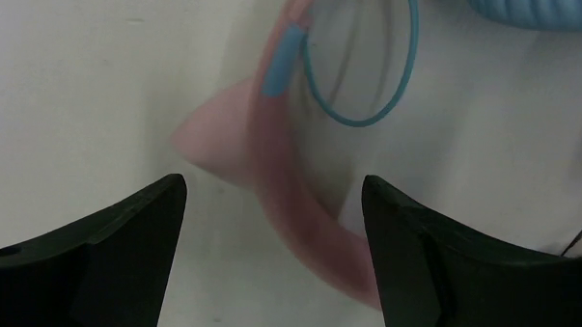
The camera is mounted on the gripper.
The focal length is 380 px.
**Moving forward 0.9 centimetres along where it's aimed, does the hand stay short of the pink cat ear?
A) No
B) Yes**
B

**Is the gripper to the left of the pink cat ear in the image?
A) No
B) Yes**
A

